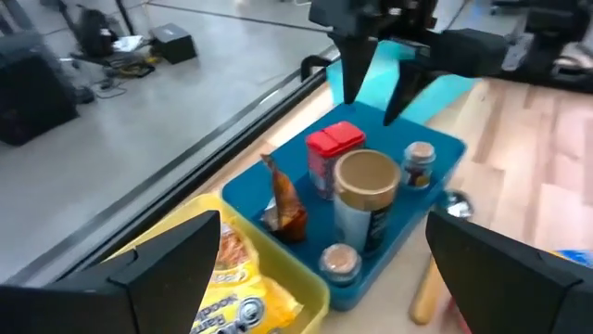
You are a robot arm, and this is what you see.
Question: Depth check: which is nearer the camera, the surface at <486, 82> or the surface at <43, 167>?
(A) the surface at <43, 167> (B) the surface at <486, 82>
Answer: B

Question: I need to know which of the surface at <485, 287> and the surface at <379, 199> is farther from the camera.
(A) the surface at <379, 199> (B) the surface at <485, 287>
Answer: A

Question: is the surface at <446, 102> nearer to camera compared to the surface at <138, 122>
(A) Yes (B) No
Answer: A

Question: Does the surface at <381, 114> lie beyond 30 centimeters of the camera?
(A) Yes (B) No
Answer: A

